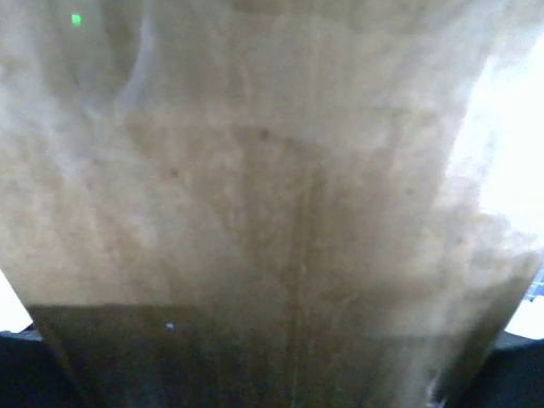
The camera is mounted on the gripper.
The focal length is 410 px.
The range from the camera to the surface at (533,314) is 0.558 meters.
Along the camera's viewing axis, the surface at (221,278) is 0.069 meters out.
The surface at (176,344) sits 0.074 meters from the camera.
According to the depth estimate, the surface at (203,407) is 0.080 meters from the camera.
